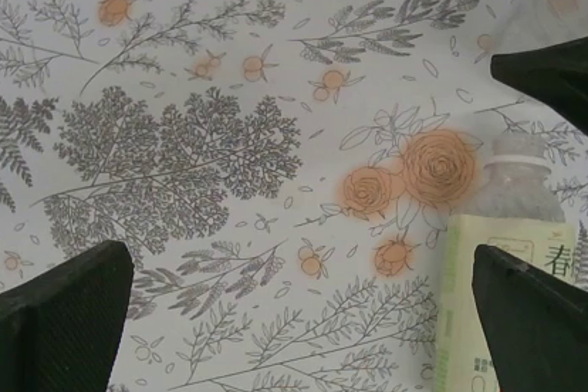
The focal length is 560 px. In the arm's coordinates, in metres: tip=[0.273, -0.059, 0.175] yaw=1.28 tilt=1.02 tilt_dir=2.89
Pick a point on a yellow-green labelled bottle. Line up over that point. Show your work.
Yellow-green labelled bottle: pixel (466, 340)
Spot straight below the gripper: (319, 261)
Error right in the image ≈ 0.069 m
Error up in the image ≈ -0.037 m
Image right, in the arm's axes = (cos(yaw), sin(yaw)) = (cos(1.28), sin(1.28)) = (0.287, 0.958)
Image up, in the arm's axes = (-sin(yaw), cos(yaw)) = (-0.958, 0.287)
Move = error right × image right + error up × image up = 0.069 × (0.287, 0.958) + (-0.037) × (-0.958, 0.287) = (0.055, 0.055) m
New position = tip + move = (0.273, -0.059) + (0.055, 0.055) = (0.328, -0.004) m
Distance to move = √(0.055² + 0.055²) = 0.078 m
Lined up to begin with (within 0.02 m)? 0.078 ≥ 0.02, so no
